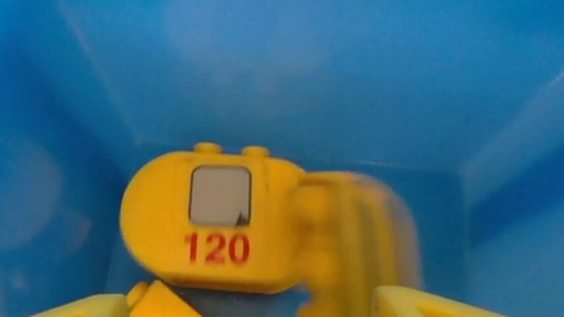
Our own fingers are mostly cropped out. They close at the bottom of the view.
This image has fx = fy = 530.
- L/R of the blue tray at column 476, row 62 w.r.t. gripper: right
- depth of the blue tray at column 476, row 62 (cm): 13
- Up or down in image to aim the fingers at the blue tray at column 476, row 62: up
